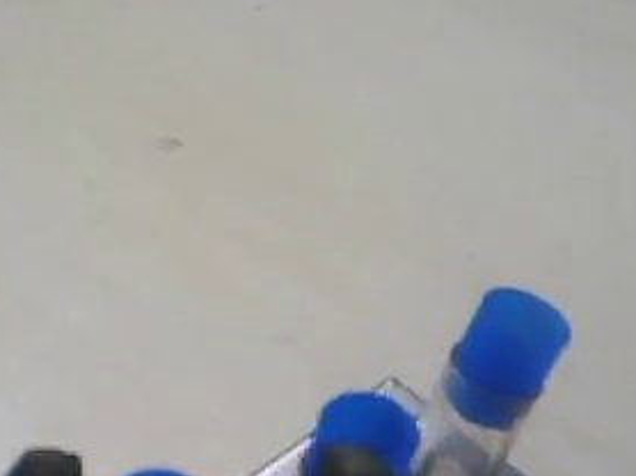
Q: What's the distance from my viewpoint to the point at 97,40, in mm?
A: Maybe 431 mm.
Q: How much is the distance from the point at 152,239 to the point at 380,17, in mm?
A: I'd say 154 mm.
Q: Does the point at 380,17 or the point at 152,239 sit farther from the camera?
A: Farther: the point at 380,17
Q: Can you tell how far the point at 268,46 is from the camera, in mm?
A: Somewhere near 425 mm.
Q: Not the pixel distance, the real one: how far is the point at 97,40 from the point at 129,78, in mm?
A: Looks like 33 mm.
Q: Say whether the point at 129,78 is located less than 200 mm from the camera that shot this.
A: no
Q: Need depth of the point at 399,300 from the camera. In mm, please.
A: Looks like 318 mm.
